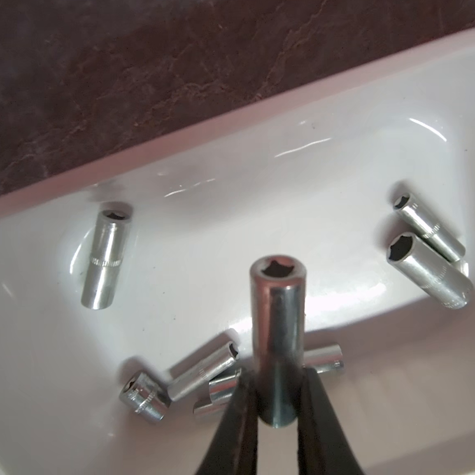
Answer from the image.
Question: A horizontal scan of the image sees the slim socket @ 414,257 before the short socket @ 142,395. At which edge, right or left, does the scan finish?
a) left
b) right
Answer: a

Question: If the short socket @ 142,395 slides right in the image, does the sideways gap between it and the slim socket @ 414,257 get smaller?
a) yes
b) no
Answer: a

